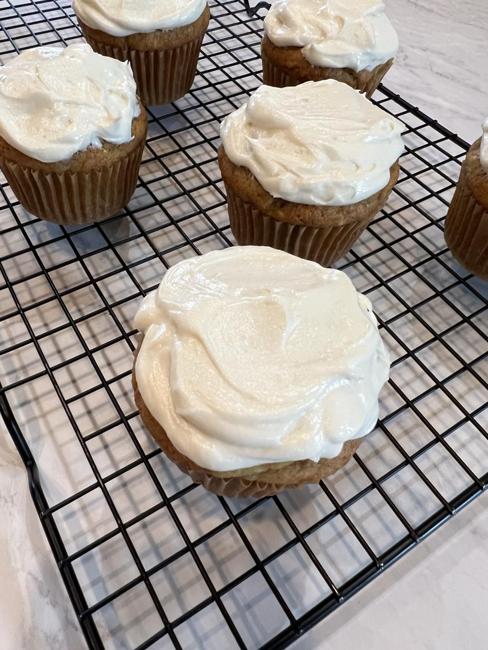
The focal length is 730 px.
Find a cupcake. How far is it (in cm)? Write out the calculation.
Location: (257, 369)
Edge pixels: (140, 308), (372, 427)
Apparent span = sqrt((372 - 140)^2 + (427 - 308)^2) = 261 px
True span: about 6.9 cm
Distance = focal length * true span / apparent span = 730 * 6.9 / 261 = 19.3 cm
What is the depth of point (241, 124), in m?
0.257
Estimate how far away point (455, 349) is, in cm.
26.1
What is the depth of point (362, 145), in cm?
24.6
